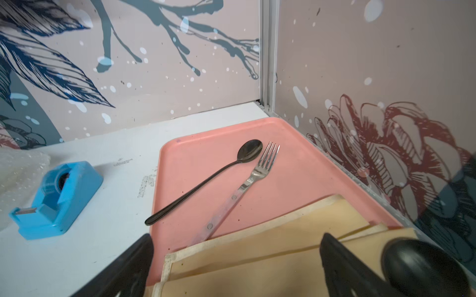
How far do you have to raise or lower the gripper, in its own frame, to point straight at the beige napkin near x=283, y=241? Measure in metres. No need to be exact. Down: 0.08m
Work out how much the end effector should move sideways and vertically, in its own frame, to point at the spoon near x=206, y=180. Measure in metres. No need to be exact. Left: 0.05m; down: 0.07m
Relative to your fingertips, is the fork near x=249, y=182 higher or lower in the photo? Higher
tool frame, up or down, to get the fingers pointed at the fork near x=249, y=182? Down
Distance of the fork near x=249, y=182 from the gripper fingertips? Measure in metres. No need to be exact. 0.16m
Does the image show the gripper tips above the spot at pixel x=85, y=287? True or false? True
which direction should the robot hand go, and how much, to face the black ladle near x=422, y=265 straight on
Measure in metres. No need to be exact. Right: 0.16m; down: 0.06m
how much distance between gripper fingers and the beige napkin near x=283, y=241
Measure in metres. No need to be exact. 0.11m
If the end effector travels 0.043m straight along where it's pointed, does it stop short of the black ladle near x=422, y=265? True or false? False
